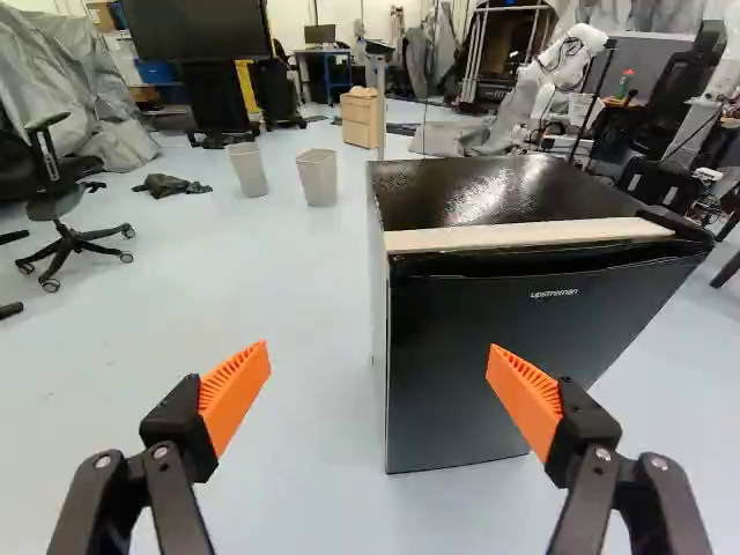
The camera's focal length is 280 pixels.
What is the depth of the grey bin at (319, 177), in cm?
214.7
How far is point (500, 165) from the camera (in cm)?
61.9
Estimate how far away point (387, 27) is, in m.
6.56
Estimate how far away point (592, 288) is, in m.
0.40
